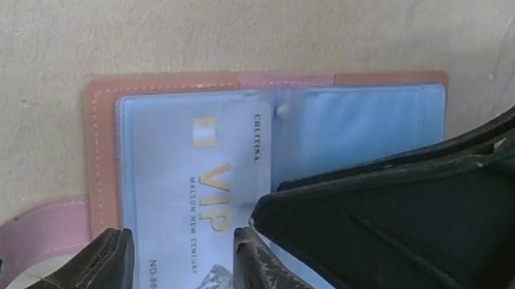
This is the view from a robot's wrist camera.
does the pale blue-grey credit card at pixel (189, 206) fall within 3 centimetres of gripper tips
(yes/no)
no

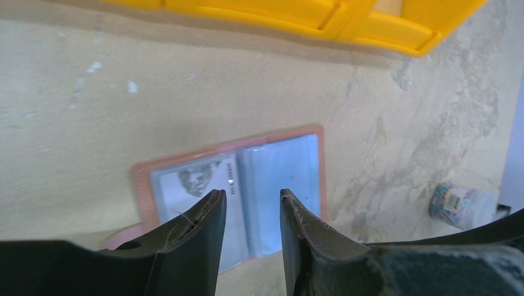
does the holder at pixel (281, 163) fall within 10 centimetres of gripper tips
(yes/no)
yes

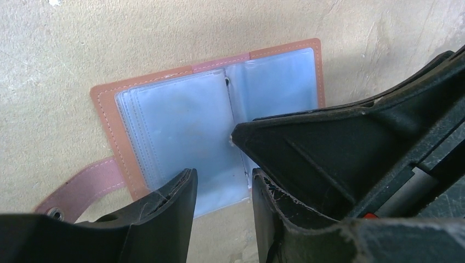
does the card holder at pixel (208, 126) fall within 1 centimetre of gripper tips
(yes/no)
no

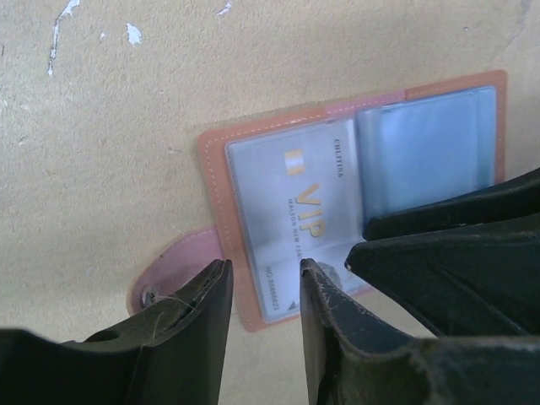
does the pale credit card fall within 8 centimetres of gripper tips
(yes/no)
yes

